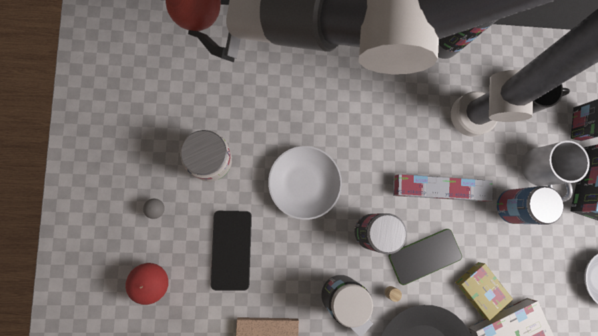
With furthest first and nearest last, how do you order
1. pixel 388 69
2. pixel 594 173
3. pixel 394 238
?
1. pixel 594 173
2. pixel 394 238
3. pixel 388 69

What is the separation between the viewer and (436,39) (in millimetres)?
369

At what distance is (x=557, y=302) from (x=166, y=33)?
3.286 feet

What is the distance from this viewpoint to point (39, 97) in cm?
162.9

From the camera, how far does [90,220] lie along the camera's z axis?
0.811 meters

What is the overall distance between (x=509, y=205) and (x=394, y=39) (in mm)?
630

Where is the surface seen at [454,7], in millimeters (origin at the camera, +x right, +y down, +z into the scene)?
(130, -135, 348)

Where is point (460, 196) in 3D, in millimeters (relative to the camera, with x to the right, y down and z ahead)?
(333, 58, 856)

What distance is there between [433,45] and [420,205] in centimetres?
56.9

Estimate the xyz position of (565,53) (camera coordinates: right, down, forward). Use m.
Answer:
(0.351, -0.152, 0.549)

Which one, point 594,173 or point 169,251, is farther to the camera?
point 594,173

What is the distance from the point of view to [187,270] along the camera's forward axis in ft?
2.684

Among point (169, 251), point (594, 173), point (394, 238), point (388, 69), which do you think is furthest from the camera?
point (594, 173)

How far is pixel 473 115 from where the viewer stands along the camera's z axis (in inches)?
33.65

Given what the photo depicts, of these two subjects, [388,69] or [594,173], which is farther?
[594,173]

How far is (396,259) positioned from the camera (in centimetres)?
85.3

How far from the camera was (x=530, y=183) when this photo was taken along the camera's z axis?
2.986 ft

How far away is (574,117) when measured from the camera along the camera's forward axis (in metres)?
0.930

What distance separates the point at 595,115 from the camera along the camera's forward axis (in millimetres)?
871

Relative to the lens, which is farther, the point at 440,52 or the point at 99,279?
the point at 440,52

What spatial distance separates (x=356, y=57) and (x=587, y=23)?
466mm

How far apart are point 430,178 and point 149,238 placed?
57.8 centimetres

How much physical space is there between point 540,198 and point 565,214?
0.177 m
